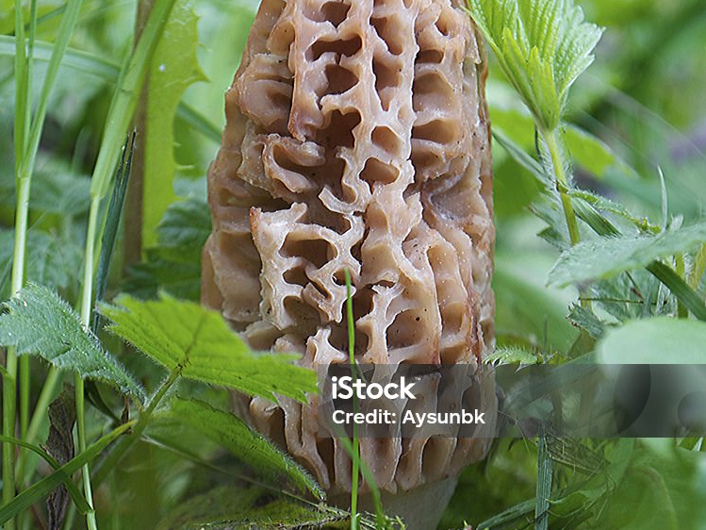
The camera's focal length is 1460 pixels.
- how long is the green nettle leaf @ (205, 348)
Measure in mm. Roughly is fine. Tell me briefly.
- The longest visible dimension of the green nettle leaf @ (205, 348) is 29 millimetres.
